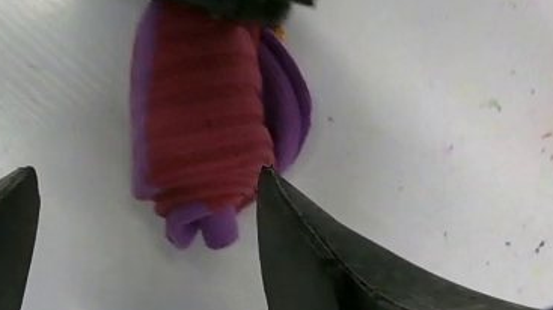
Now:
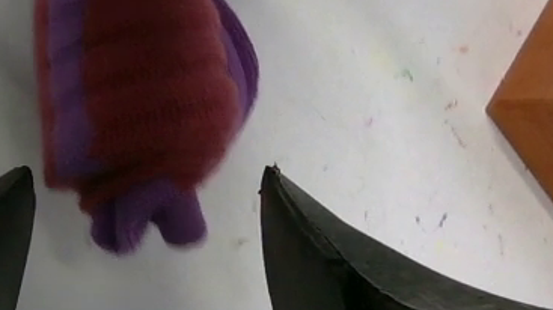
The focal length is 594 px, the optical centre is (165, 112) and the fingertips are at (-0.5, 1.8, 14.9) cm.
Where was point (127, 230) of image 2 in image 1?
[177, 236]
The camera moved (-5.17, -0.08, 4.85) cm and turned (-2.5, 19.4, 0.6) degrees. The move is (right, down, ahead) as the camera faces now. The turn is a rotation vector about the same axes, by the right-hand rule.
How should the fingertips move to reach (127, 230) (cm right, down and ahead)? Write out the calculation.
Match in image 1: (177, 236)
Lens distortion: small
With the camera's turn undone = (177, 236) rotated by (2.5, -19.4, -0.6) degrees = (-29, 216)
Parallax in x = -29 − 127 = -156 px
Pixels from centre = -29 − 165 = -194 px
Depth = (focal length × move right − pixels from centre × move ahead) ÷ parallax = (594 × (-5.17) − (-194) × 4.85) ÷ (-156) = (-3070.98 − (-940.9)) ÷ (-156) = -2130.08 ÷ (-156) = 13.7 cm
Right of the camera = (x − centre x) × depth ÷ focal length = (127 − 165) × 13.7 ÷ 594 = -0.9 cm
Down from the camera = (y − centre y) × depth ÷ focal length = (230 − 112) × 13.7 ÷ 594 = 2.7 cm
From the fingertips = (right, down, depth) − fingertips = (-0.9, 2.7, 13.7) − (-0.5, 1.8, 14.9) = (-0.4, 0.9, -1.2) cm
Between the fingers? yes
